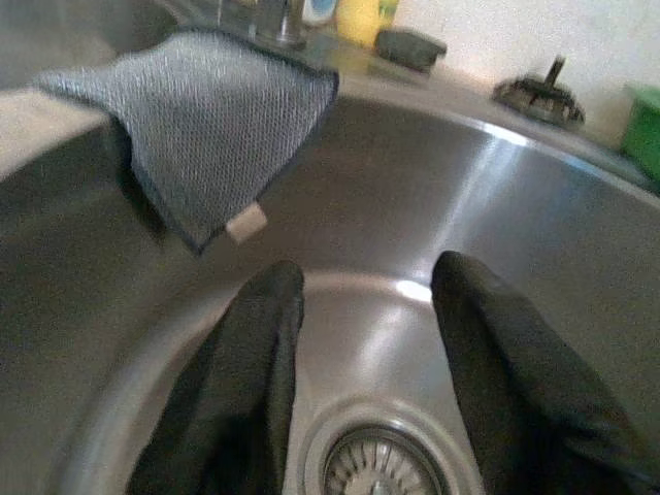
Of the grey cloth @ 206,133 and the point at 271,355, the more distant from the viewpoint is the grey cloth @ 206,133.
Going straight from the point at 266,136 to the grey cloth @ 206,133 covers 44 mm.
Seen from the camera, the point at 385,453 lies at a depth of 308 mm.
The distance from the point at 567,124 to the point at 385,453 is 298 mm.
Relative to the camera, the point at 266,136 sits at a depth of 250 mm.
In terms of distance to the camera, between the point at 281,120 and the point at 567,124 the larger belongs to the point at 567,124.
In camera coordinates, the point at 424,63 has a depth of 368 mm.
Judging by eye, the point at 398,431 is 318 mm from the camera.
